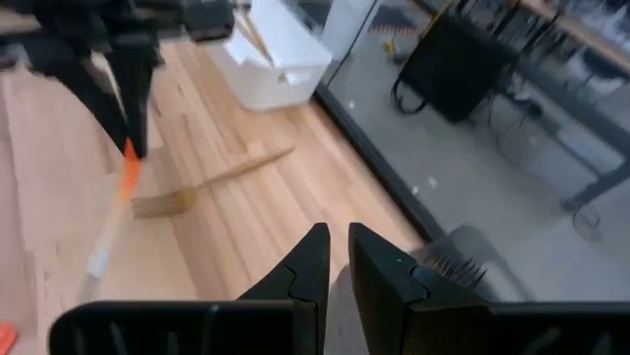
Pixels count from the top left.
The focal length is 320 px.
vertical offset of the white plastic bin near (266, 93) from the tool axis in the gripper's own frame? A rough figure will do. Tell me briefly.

It's 1 cm up.

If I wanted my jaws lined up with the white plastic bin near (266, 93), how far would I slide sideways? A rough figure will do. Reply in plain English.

8 cm left to line up with the white plastic bin near (266, 93).

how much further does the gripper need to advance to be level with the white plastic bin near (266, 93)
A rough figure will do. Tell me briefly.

37 cm.

